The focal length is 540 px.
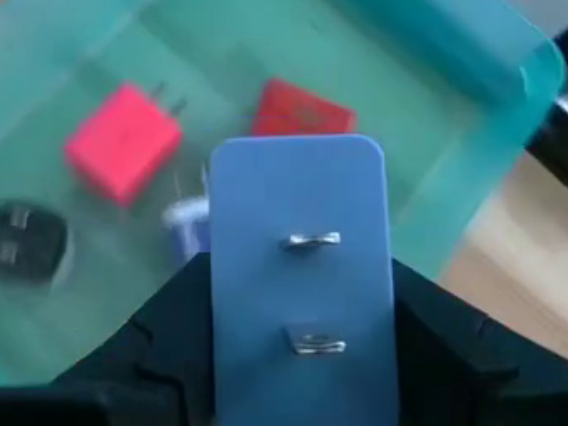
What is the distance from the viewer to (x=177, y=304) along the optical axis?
8.0cm

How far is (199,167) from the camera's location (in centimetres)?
25.3

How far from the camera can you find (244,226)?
3.23 inches

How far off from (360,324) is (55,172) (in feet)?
0.641

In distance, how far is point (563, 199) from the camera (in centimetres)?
29.4

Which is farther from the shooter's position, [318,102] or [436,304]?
[318,102]

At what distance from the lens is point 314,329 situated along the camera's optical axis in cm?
8.2

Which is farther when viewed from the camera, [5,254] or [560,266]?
[560,266]

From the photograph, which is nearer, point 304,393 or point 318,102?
point 304,393

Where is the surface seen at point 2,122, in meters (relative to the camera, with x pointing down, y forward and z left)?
(-0.041, 0.236, 0.129)

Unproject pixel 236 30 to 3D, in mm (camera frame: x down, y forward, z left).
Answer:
(-93, 271, 25)

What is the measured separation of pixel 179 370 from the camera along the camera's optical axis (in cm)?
6.2

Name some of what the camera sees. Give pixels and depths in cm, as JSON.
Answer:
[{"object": "pale blue plug block", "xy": [299, 279], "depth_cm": 8.2}, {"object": "pink plug", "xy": [121, 142], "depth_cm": 21.1}]

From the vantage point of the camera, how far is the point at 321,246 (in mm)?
83

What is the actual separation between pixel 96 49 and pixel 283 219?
20.9 centimetres

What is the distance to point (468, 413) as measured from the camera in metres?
0.064

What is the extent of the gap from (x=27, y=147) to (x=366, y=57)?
0.175m

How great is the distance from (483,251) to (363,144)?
21.6cm
